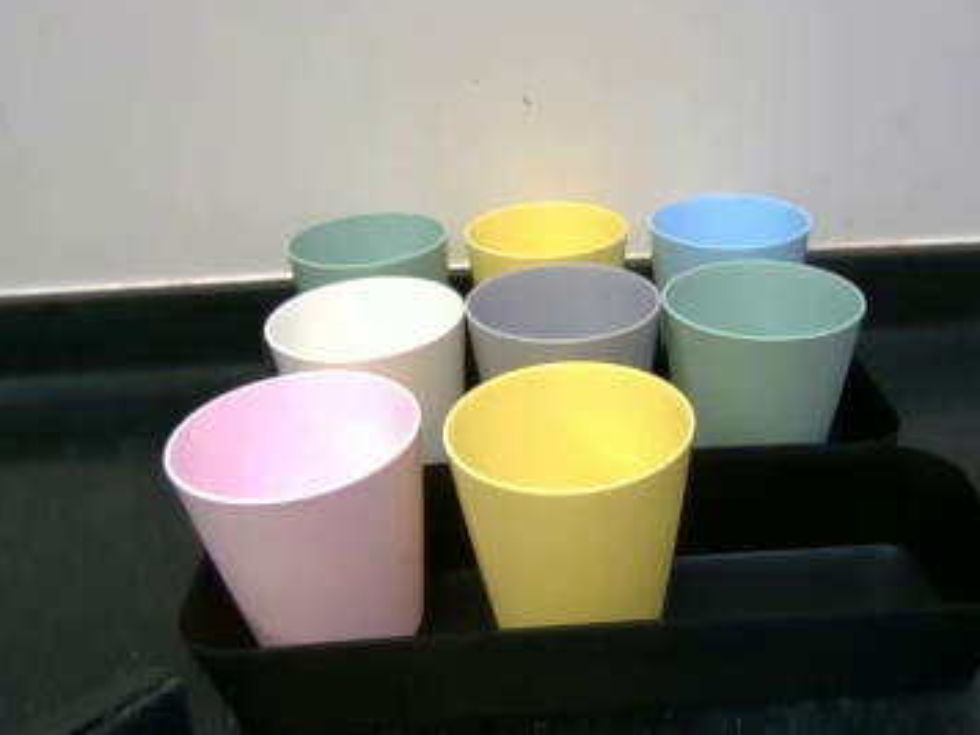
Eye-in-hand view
(1) To tow the pink cup toward the nearer side edge of the picture, do you pull it left?
Solution: yes
(2) Which half of the photo could you skip when looking for the part of the black tray seen at (865, 590), right or left?
Solution: left
(3) If the arm reached for the image centre instead of the black tray seen at (865, 590), which way would it be off from the black tray seen at (865, 590), right or left?
Solution: left
